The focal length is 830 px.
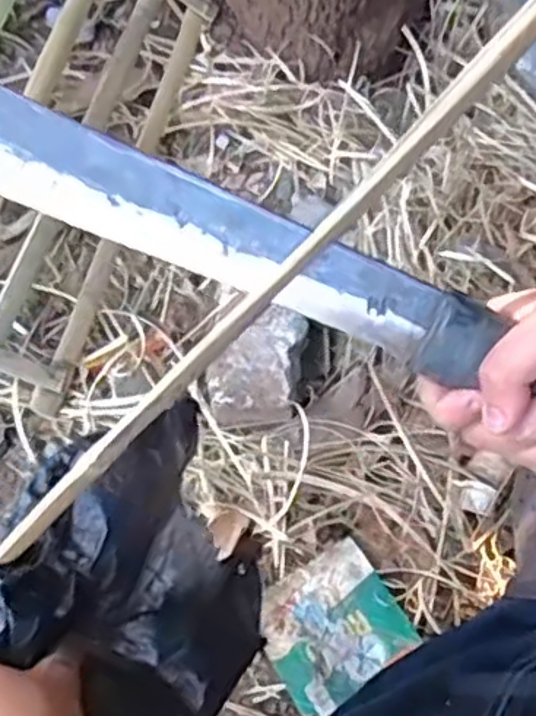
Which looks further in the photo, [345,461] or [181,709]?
[345,461]

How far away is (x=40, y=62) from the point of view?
97.3cm

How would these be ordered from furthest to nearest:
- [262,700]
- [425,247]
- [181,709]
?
1. [425,247]
2. [262,700]
3. [181,709]

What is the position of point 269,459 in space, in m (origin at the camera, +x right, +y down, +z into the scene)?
(0.003, 0.092, 0.740)

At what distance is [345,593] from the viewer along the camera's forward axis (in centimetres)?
70.8

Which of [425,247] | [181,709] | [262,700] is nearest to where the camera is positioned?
[181,709]

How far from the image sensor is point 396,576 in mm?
712

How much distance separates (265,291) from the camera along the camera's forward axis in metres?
0.349

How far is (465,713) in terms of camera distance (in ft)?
1.695

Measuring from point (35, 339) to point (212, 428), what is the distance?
0.211 meters

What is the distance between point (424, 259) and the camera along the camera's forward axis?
2.694ft

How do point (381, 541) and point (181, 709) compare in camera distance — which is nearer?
point (181, 709)

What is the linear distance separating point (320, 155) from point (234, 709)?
55.8cm

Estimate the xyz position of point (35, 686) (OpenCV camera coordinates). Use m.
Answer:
(-0.104, 0.149, 0.381)

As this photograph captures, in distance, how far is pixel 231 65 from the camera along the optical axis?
36.88 inches

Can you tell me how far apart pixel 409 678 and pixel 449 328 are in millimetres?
312

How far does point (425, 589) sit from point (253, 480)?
0.592ft

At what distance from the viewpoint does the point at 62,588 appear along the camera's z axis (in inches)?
17.28

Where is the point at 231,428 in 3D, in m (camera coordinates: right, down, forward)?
(-0.031, 0.065, 0.756)

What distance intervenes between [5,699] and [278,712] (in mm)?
362

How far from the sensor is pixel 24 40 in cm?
100.8

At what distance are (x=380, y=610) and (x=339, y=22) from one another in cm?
58.0

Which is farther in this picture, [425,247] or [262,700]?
[425,247]
